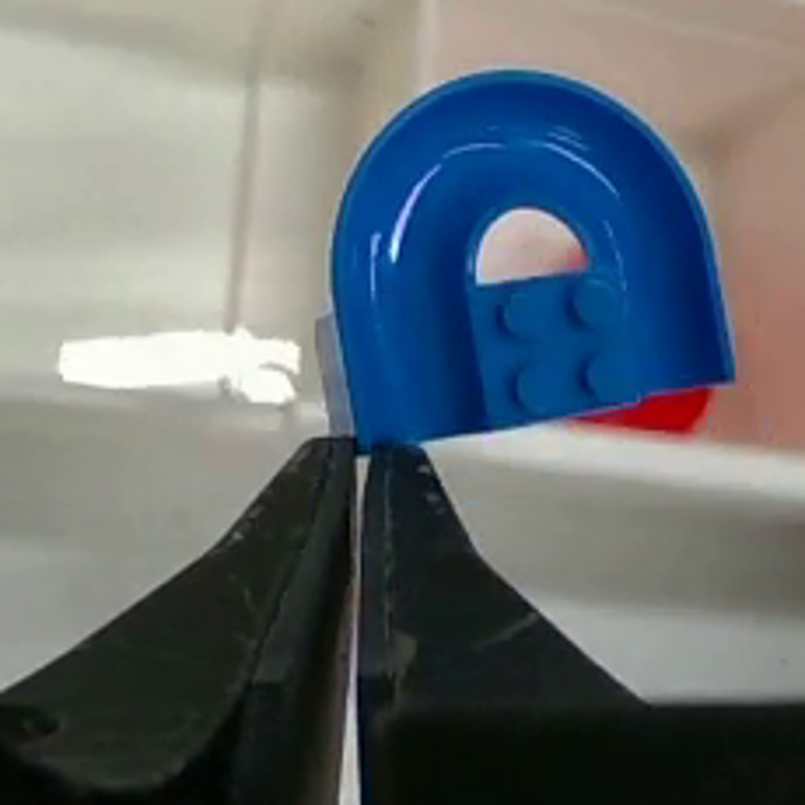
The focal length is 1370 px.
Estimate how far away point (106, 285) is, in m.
0.256
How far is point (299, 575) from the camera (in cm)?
10.2
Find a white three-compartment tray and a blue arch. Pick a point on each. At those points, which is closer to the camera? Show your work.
White three-compartment tray: pixel (71, 50), depth ≈ 26.5 cm
Blue arch: pixel (453, 355), depth ≈ 14.9 cm
Compare the depths: 14.9 < 26.5
Answer: blue arch
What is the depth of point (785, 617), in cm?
29.0
